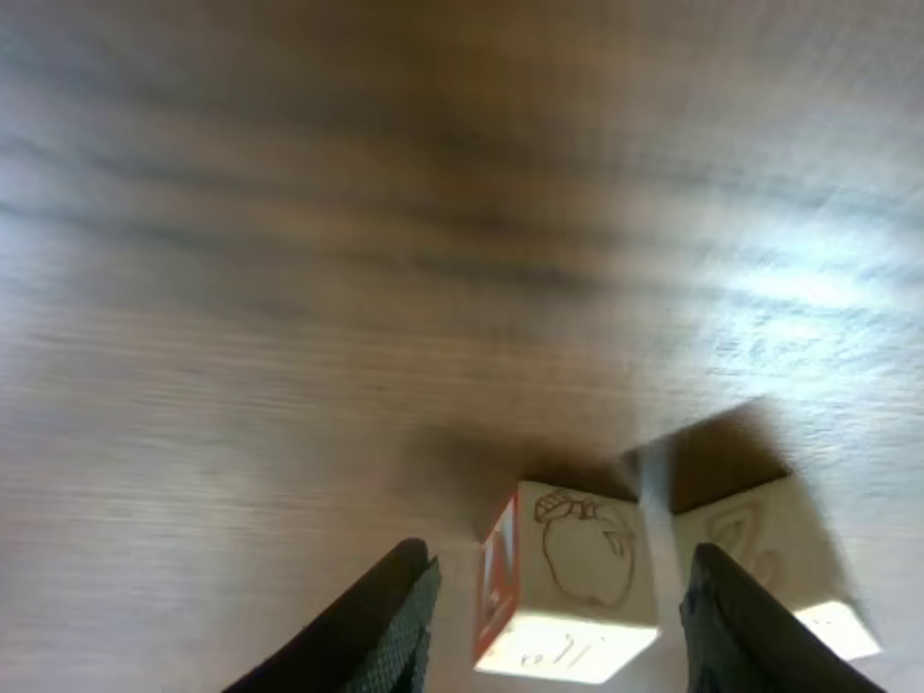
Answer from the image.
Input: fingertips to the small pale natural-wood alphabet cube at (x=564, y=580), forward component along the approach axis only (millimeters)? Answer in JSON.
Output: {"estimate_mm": 18}
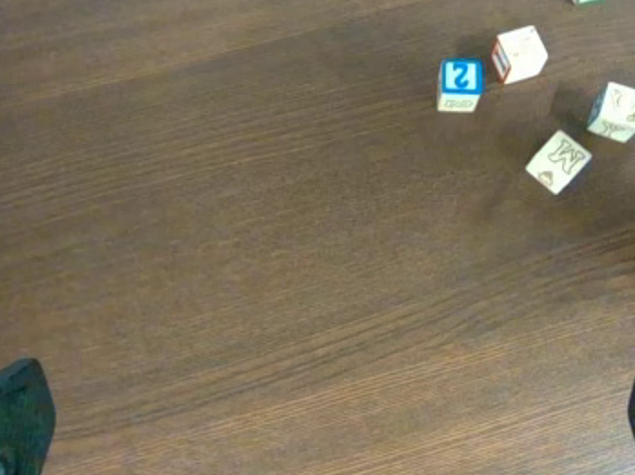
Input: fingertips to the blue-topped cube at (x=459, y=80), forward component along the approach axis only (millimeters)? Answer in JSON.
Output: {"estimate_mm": 364}
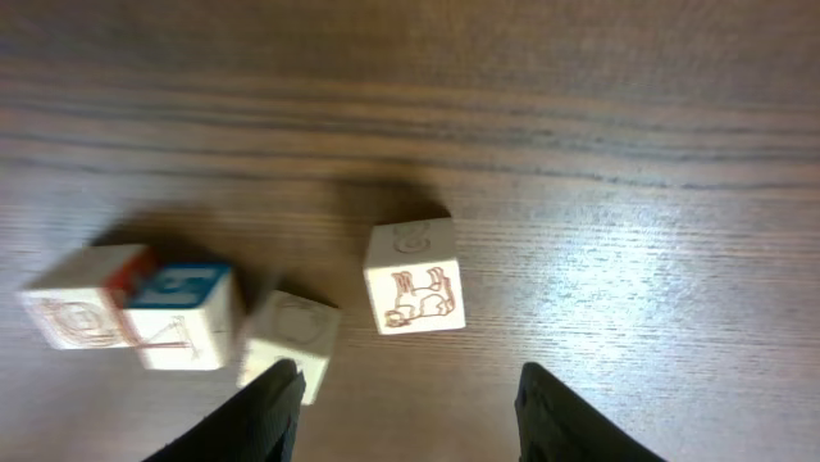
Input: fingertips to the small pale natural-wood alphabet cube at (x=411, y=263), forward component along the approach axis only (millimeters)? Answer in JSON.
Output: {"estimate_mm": 45}
